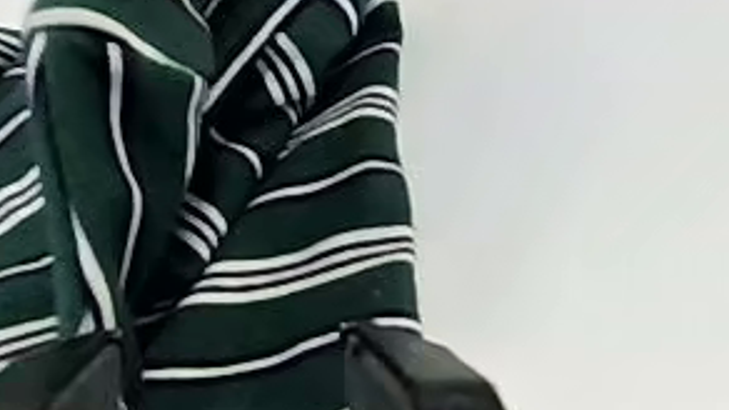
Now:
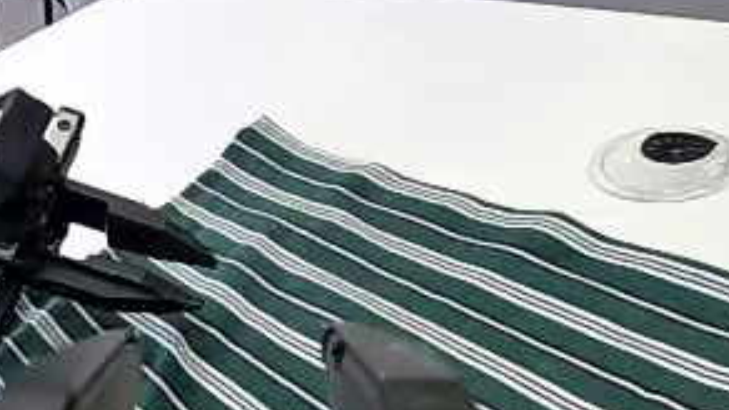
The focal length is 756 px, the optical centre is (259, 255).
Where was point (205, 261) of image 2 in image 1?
moved
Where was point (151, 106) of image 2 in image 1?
out of view
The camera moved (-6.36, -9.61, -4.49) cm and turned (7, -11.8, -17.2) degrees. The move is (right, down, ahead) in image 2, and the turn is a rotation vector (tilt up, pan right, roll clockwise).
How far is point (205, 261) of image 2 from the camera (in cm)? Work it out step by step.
Match in image 1: it moved, so can't triangulate
Estimated depth ≈ 37.8 cm
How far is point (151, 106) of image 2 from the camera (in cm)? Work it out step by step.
Match in image 1: out of view, so can't triangulate
Estimated depth ≈ 58.4 cm
